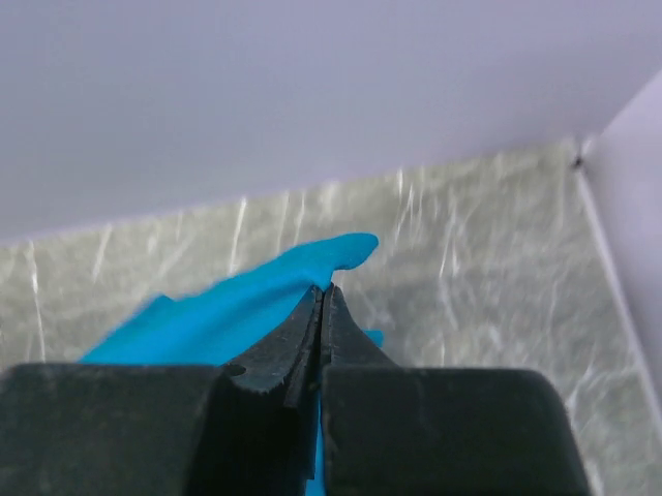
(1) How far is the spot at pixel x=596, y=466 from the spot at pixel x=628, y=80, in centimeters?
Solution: 31.3 centimeters.
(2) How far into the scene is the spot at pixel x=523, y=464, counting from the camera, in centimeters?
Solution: 2.9 centimeters.
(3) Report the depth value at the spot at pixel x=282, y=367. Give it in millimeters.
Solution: 77 millimeters.
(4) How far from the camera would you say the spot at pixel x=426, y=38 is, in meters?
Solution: 0.245 meters.
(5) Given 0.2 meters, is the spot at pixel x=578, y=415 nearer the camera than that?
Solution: No.
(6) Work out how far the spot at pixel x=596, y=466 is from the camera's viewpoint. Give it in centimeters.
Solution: 33.0 centimeters.
